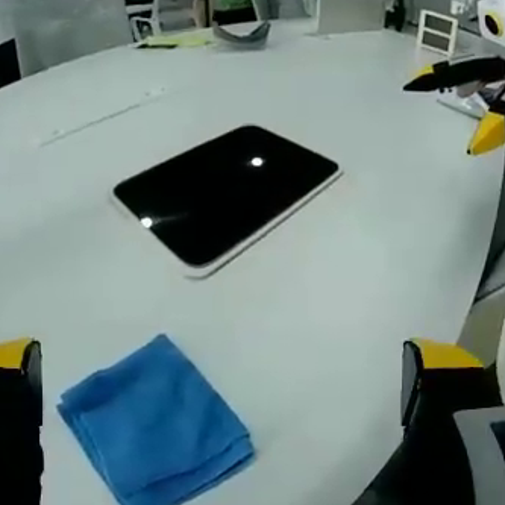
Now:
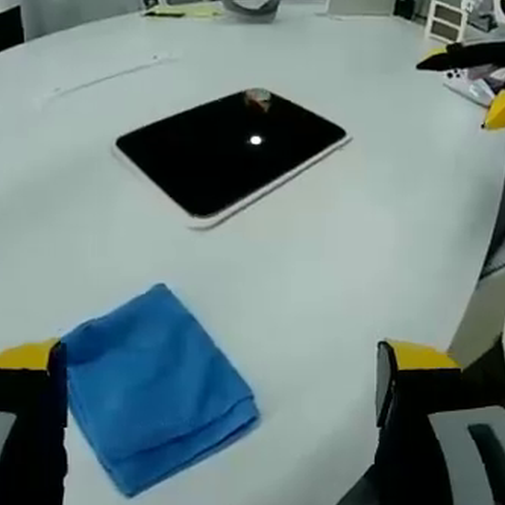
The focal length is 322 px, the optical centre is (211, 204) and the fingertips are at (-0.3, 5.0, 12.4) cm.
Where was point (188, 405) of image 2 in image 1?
[190, 444]
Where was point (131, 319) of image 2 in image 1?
[135, 368]
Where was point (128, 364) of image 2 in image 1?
[135, 409]
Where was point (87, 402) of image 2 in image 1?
[98, 443]
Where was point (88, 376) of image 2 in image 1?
[98, 420]
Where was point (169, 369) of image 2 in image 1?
[171, 412]
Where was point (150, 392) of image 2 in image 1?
[155, 432]
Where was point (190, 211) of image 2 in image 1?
[186, 260]
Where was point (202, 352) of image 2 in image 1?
[201, 396]
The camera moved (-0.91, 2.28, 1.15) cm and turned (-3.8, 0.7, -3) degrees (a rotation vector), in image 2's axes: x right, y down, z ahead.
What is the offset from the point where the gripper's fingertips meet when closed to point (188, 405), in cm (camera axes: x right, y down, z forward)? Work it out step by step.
In image 1: (190, 444)
Lens distortion: too large to triangulate
Estimated depth ≈ 15.1 cm
Right of the camera ≈ -1.2 cm
Down from the camera ≈ 11.0 cm
From the fingertips = (right, down, depth) - fingertips = (-1.2, 11.0, 15.1) - (-0.3, 5.0, 12.4) = (-0.9, 6.0, 2.7) cm
Would the fingertips close on that exact spot? no
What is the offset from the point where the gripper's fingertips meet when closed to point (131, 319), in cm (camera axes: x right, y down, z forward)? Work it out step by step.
In image 1: (135, 368)
Lens distortion: too large to triangulate
Estimated depth ≈ 18.1 cm
Right of the camera ≈ -4.8 cm
Down from the camera ≈ 6.9 cm
From the fingertips = (right, down, depth) - fingertips = (-4.8, 6.9, 18.1) - (-0.3, 5.0, 12.4) = (-4.5, 1.9, 5.7) cm
Would the fingertips close on that exact spot? no
